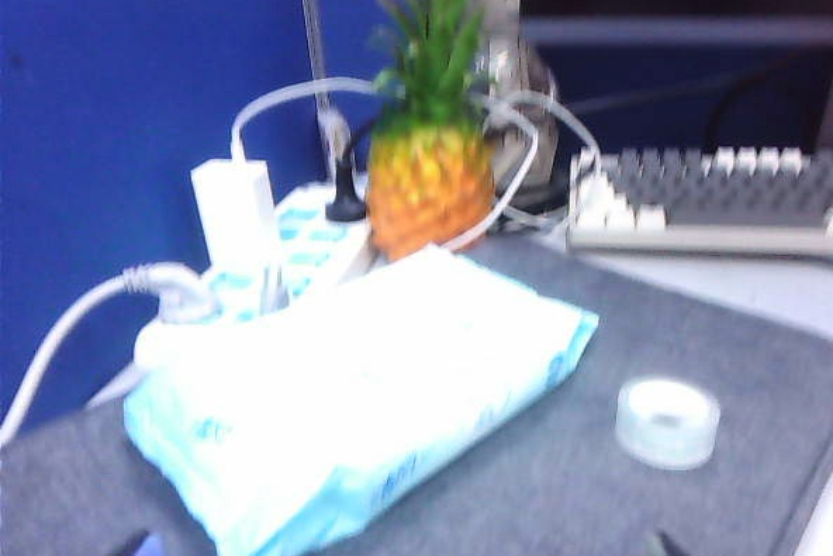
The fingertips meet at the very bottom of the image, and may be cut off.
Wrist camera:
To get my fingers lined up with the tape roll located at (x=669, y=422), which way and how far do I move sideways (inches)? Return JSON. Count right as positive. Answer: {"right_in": 4.2}
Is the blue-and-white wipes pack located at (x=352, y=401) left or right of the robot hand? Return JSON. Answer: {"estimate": "left"}
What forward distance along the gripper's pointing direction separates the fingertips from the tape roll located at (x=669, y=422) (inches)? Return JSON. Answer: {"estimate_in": 6.7}
